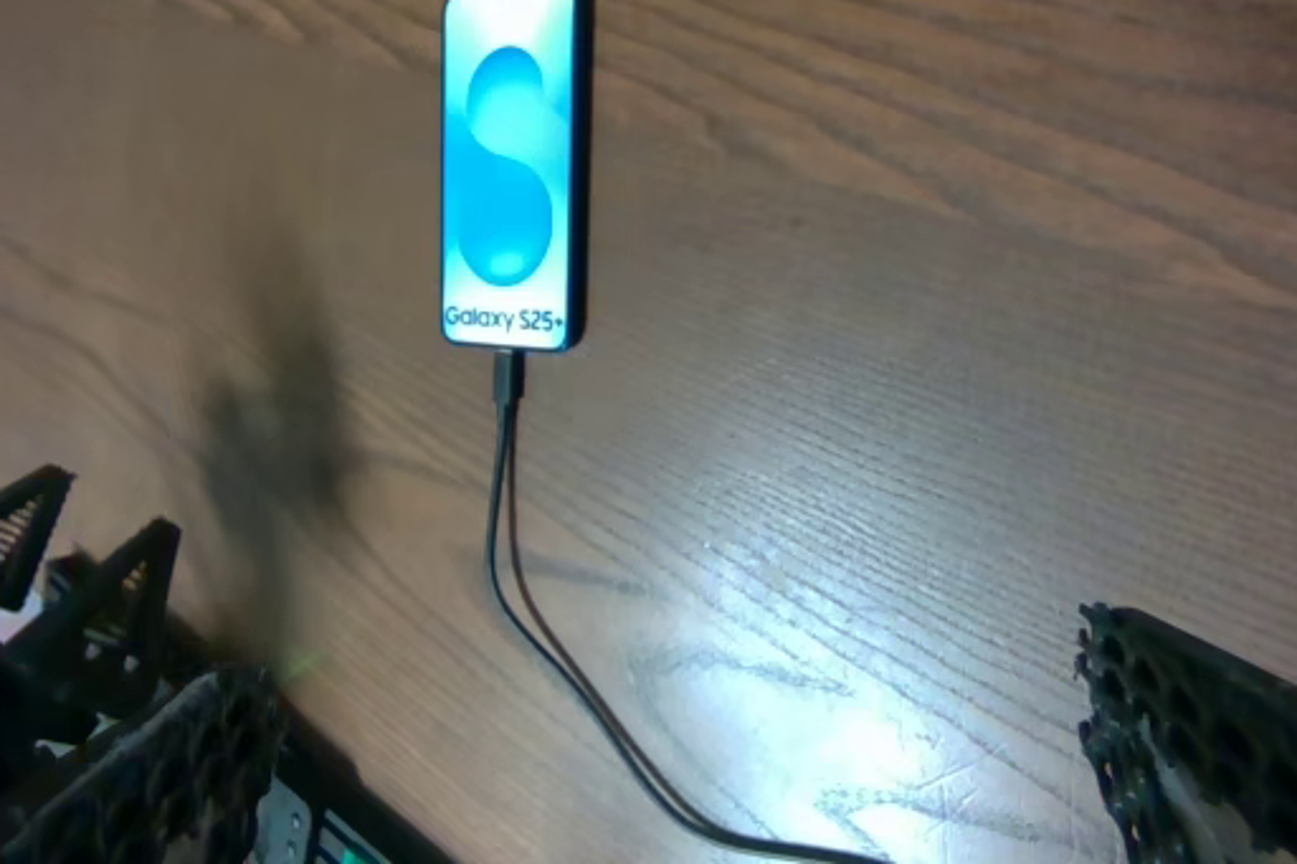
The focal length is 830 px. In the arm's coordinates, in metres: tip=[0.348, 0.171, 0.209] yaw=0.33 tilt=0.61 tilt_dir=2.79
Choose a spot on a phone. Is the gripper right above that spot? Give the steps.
Phone: at (515, 95)
Going straight down, the gripper lands at: (949, 474)
Offset right in the picture ≈ -0.179 m
Offset up in the picture ≈ 0.151 m
Picture right, in the arm's axes = (cos(yaw), sin(yaw)) = (cos(0.33), sin(0.33)) = (0.946, 0.324)
Picture up, in the arm's axes = (-sin(yaw), cos(yaw)) = (-0.324, 0.946)
Move = offset right × picture right + offset up × picture up = -0.179 × (0.946, 0.324) + 0.151 × (-0.324, 0.946) = (-0.218, 0.085) m
Target = tip + move = (0.348, 0.171) + (-0.218, 0.085) = (0.130, 0.256) m
Distance to move = √((-0.218)² + 0.085²) = 0.234 m
Lined up (within 0.02 m)? 0.234 ≥ 0.02, so no
